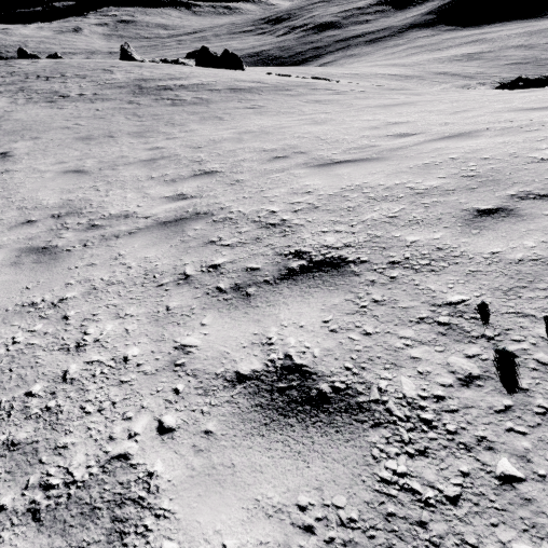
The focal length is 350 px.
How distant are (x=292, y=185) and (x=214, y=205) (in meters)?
1.02

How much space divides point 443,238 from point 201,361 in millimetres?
1802

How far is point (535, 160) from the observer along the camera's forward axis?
3149mm

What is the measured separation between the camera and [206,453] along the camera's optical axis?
1.45m

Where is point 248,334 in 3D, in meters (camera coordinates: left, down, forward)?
(0.15, 0.35, 2.02)

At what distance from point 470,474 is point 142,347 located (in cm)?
178

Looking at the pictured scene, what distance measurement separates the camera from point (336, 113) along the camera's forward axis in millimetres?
9655

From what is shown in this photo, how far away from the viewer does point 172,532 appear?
3.98 ft

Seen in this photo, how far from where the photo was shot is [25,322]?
2.70 metres

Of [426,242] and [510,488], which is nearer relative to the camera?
[510,488]

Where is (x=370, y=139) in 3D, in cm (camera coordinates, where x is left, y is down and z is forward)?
(-175, -245, 617)

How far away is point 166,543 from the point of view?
3.90 feet

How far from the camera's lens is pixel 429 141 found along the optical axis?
5.00m

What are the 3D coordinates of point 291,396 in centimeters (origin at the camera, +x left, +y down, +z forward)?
(-8, 55, 159)

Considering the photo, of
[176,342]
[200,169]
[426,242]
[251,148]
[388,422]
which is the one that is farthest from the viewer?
[251,148]

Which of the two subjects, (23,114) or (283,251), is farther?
(23,114)

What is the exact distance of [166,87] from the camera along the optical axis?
1972 cm

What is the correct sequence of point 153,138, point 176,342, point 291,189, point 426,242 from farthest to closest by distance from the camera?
1. point 153,138
2. point 291,189
3. point 426,242
4. point 176,342

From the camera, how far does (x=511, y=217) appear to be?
2.42 metres

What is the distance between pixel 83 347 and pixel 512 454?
232cm

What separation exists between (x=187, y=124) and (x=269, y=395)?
11.4 meters

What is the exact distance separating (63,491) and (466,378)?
5.66 ft

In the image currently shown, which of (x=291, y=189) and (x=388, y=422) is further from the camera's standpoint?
(x=291, y=189)
